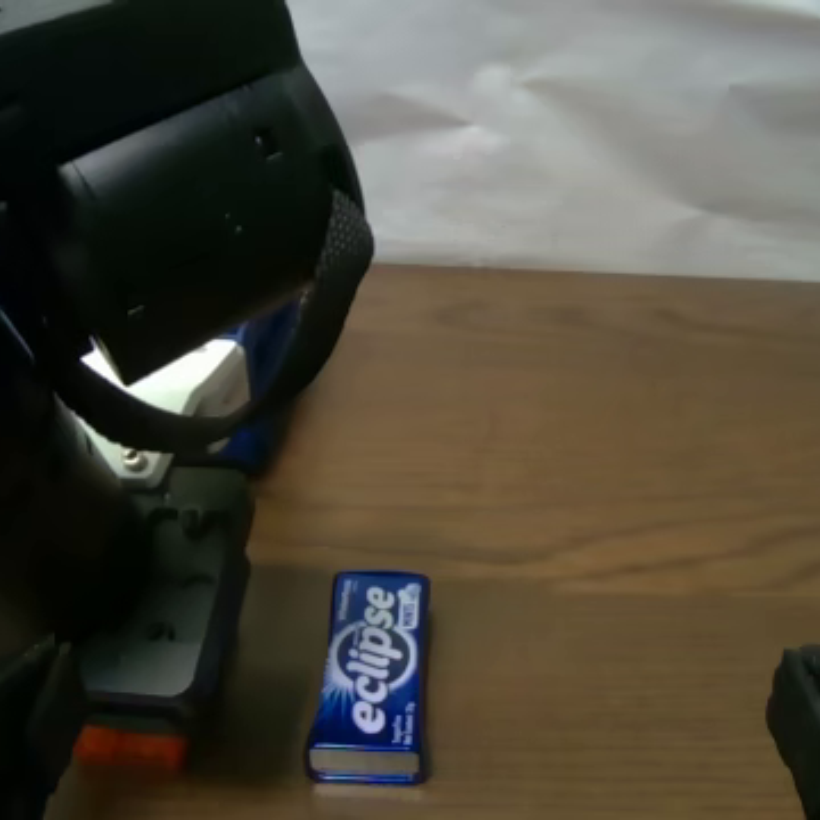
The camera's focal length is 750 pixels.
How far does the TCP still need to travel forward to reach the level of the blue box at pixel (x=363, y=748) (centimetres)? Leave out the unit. 8.7
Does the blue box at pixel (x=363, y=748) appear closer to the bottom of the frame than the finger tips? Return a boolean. True
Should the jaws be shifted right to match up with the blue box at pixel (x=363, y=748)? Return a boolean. False
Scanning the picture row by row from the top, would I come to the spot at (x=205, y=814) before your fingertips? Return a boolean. False
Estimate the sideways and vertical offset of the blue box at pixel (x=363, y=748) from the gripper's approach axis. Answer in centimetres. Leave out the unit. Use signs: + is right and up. [-2.4, -13.4]
